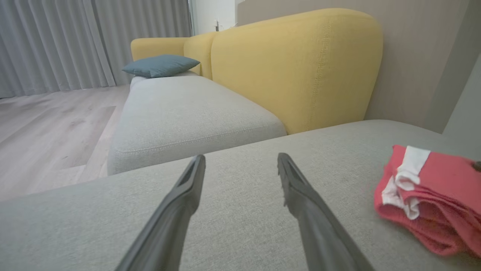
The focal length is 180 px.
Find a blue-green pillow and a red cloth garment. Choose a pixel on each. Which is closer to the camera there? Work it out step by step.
Blue-green pillow: pixel (166, 65), depth ≈ 145.7 cm
Red cloth garment: pixel (428, 189), depth ≈ 16.7 cm
Depths: 16.7 < 145.7
Closer: red cloth garment
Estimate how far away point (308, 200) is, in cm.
7.2
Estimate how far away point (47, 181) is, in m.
0.869
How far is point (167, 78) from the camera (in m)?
1.331
